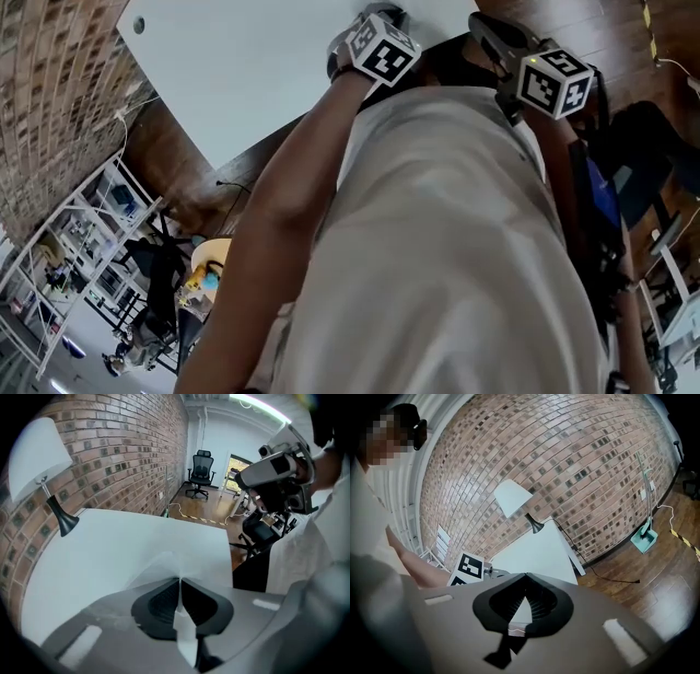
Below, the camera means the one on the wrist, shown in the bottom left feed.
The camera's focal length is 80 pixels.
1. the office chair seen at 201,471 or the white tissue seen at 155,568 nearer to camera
white tissue
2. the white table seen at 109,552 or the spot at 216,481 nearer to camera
white table seen at 109,552
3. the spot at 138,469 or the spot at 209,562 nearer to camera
spot at 209,562
